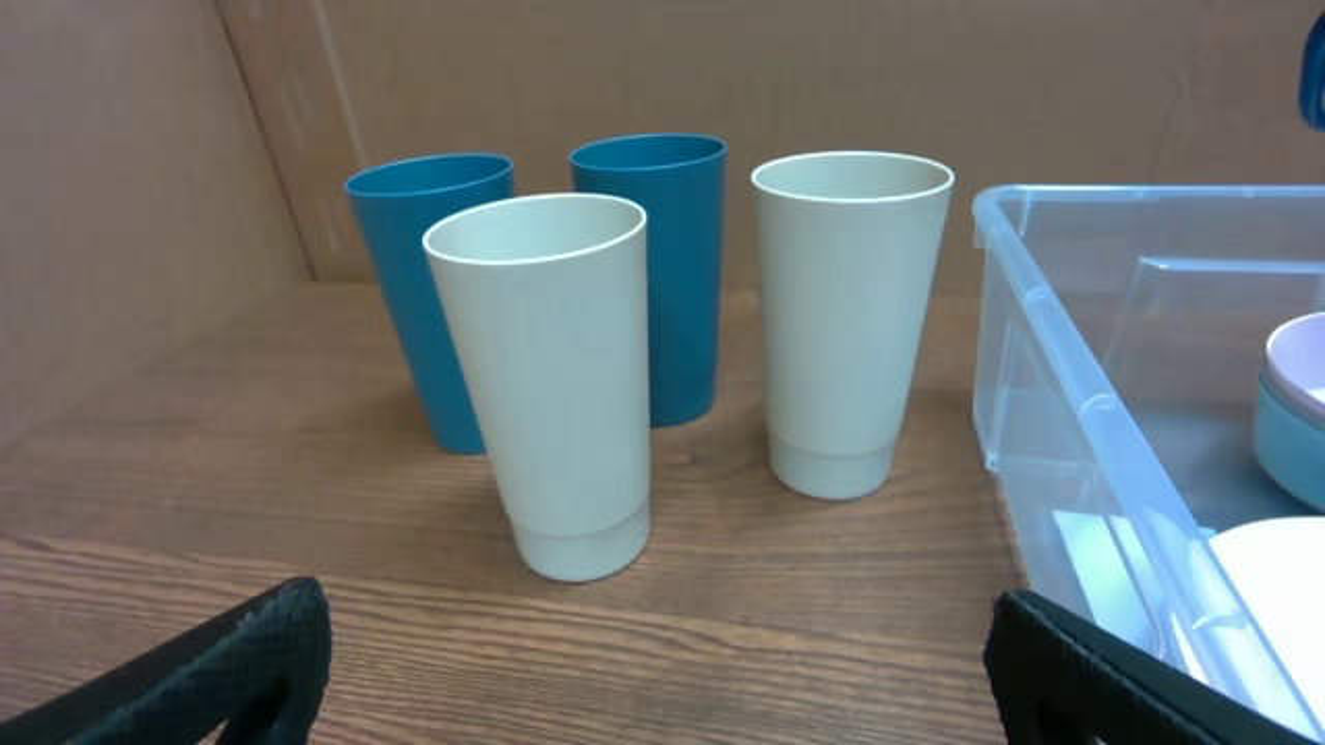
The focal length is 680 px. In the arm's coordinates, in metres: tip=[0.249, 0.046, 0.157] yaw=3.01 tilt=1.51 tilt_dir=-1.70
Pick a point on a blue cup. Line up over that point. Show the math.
Blue cup: at (642, 176)
Spot straight below the gripper: below the picture
Error right in the picture ≈ -0.013 m
Error up in the picture ≈ 0.286 m
Picture right, in the arm's axes = (cos(yaw), sin(yaw)) = (cos(3.01), sin(3.01)) = (-0.991, 0.131)
Picture up, in the arm's axes = (-sin(yaw), cos(yaw)) = (-0.131, -0.991)
Move = error right · picture right + error up · picture up = -0.013 · (-0.991, 0.131) + 0.286 · (-0.131, -0.991) = (-0.025, -0.285) m
Goal = tip + move = (0.249, 0.046) + (-0.025, -0.285) = (0.224, -0.239) m
Distance to move = √((-0.025)² + (-0.285)²) = 0.286 m
Lined up before moving (within 0.02 m)? 0.286 ≥ 0.02, so no
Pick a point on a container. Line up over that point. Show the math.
Container: at (1147, 278)
Spot straight below the gripper: below the picture
Error right in the picture ≈ 0.267 m
Error up in the picture ≈ 0.289 m
Picture right, in the arm's axes = (cos(yaw), sin(yaw)) = (cos(3.01), sin(3.01)) = (-0.991, 0.131)
Picture up, in the arm's axes = (-sin(yaw), cos(yaw)) = (-0.131, -0.991)
Move = error right · picture right + error up · picture up = 0.267 · (-0.991, 0.131) + 0.289 · (-0.131, -0.991) = (-0.302, -0.251) m
Goal = tip + move = (0.249, 0.046) + (-0.302, -0.251) = (-0.053, -0.205) m
Distance to move = √((-0.302)² + (-0.251)²) = 0.393 m
Lined up before moving (within 0.02 m)? 0.393 ≥ 0.02, so no
